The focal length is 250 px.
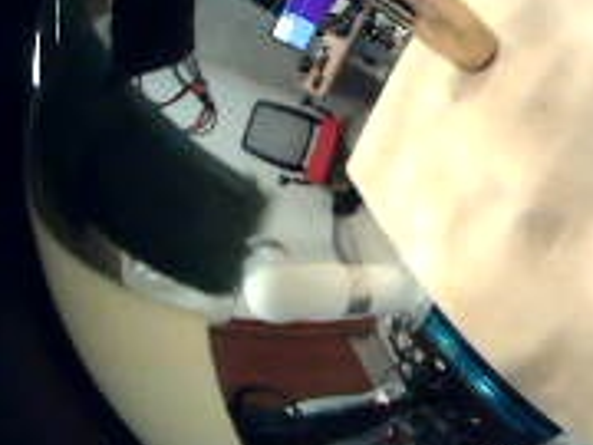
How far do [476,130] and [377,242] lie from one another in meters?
1.614

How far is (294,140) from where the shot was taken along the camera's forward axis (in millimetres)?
2005

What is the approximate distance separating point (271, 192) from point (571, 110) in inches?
91.52

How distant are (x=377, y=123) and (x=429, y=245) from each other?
1.309 ft

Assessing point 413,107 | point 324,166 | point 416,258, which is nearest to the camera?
point 416,258

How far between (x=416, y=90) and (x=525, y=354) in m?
0.563

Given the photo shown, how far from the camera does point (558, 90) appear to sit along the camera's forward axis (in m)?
0.156

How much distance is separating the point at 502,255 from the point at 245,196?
2.189 metres

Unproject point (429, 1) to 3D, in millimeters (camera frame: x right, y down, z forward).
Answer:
(140, -300, 222)

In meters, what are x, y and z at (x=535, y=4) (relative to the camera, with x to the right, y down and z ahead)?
(0.340, -0.359, 0.163)

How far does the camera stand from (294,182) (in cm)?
197.8

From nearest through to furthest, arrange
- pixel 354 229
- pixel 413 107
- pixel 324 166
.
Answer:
pixel 413 107, pixel 324 166, pixel 354 229

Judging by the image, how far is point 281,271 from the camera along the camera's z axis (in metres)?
0.406

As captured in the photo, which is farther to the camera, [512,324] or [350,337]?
[350,337]

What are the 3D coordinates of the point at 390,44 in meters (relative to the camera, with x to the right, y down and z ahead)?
(0.640, -1.517, 1.736)

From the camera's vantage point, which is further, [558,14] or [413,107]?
[413,107]

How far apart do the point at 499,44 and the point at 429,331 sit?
58.1cm

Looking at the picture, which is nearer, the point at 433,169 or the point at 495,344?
the point at 495,344

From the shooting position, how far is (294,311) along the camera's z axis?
0.406 metres

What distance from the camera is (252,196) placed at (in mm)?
2344

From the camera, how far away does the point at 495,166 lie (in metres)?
0.268

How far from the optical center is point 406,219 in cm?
47.1

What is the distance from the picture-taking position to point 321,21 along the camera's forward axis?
5.356 ft
